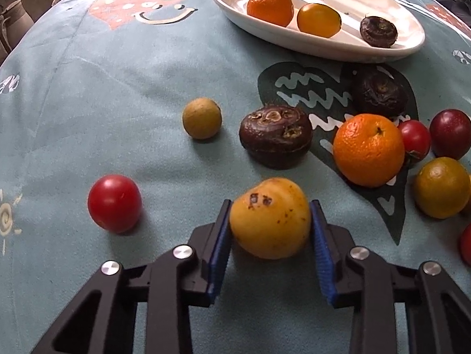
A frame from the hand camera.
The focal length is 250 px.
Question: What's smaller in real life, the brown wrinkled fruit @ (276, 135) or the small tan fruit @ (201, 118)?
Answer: The small tan fruit.

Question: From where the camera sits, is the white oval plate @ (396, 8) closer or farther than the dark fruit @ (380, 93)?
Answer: Farther.

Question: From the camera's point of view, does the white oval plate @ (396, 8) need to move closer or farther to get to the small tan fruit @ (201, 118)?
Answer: Closer.

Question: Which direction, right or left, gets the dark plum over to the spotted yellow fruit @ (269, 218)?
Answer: Left.

